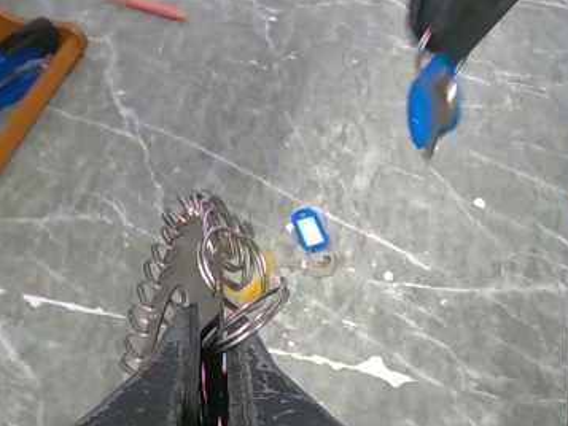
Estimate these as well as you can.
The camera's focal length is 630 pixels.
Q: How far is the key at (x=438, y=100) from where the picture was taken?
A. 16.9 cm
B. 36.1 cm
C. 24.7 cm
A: A. 16.9 cm
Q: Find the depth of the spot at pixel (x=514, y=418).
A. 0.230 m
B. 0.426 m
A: B. 0.426 m
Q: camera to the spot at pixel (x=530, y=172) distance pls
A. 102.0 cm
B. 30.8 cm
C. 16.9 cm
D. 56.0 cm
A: D. 56.0 cm
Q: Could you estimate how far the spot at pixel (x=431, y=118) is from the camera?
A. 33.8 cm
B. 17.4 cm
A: B. 17.4 cm
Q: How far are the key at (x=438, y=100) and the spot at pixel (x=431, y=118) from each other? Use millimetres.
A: 6 mm
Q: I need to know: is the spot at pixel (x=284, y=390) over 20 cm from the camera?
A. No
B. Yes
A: A. No
